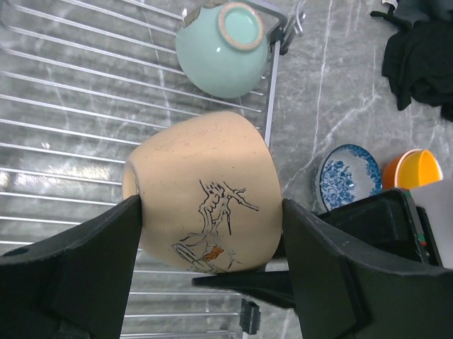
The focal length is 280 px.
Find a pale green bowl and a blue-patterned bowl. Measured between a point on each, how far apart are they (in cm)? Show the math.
Pale green bowl: at (222, 47), depth ≈ 29.5 cm
Blue-patterned bowl: at (348, 178), depth ≈ 45.0 cm
Offset across the image ≈ 25.0 cm
Depth offset = 45.0 - 29.5 = 15.5 cm
Straight-line distance = sqrt(offset across the image^2 + depth offset^2) = sqrt(25.0^2 + 15.5^2) = 29.4 cm
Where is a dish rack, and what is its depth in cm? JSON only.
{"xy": [92, 75], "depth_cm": 34.0}
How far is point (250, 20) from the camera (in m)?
0.302
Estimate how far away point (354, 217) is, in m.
0.152
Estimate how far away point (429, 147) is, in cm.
54.9
